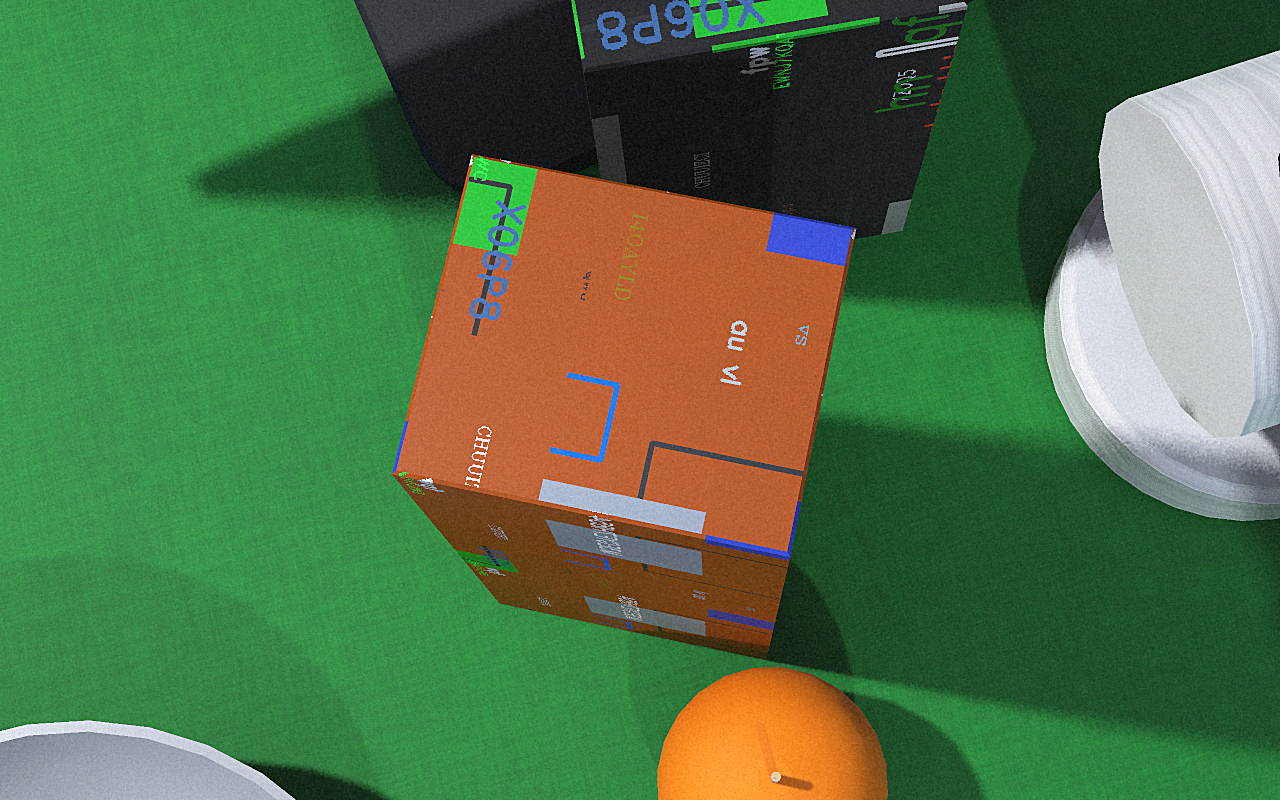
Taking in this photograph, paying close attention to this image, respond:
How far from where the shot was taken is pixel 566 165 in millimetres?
600

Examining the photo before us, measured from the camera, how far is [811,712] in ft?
1.69

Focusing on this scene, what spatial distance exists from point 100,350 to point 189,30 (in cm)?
10.9

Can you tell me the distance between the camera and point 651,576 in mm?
449

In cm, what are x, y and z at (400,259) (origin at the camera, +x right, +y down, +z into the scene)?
(-7.5, -4.4, 60.5)

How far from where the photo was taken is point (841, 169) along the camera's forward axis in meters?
0.54

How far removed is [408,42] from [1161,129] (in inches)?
10.14

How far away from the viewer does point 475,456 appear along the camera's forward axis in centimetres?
38.6

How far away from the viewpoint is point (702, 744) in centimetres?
51.4

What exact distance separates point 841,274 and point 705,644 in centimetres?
19.9

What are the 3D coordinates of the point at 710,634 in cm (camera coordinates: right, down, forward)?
(2.0, 6.5, 53.7)

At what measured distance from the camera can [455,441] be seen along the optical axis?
387 millimetres

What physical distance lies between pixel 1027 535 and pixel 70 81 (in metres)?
0.34

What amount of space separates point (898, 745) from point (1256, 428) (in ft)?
0.51

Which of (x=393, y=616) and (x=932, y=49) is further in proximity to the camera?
(x=393, y=616)

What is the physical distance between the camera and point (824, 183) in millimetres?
544

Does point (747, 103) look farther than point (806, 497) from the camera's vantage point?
No

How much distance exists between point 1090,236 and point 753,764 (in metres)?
0.18

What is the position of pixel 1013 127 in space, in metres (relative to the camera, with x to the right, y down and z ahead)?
(0.117, -0.086, 0.607)

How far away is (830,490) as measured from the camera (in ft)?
1.91

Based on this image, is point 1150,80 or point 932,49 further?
point 1150,80
